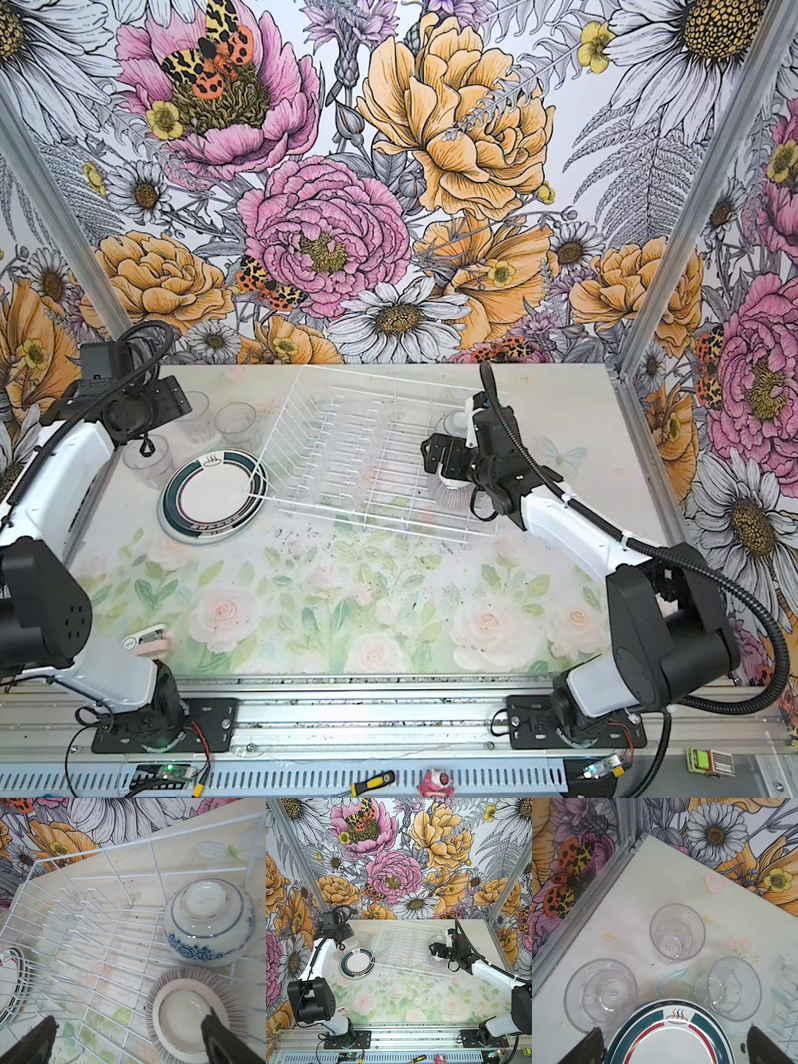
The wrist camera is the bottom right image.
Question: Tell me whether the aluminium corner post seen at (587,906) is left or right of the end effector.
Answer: Left.

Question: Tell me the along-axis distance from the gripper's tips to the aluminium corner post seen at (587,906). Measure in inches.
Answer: 11.2 in in the pointing direction.

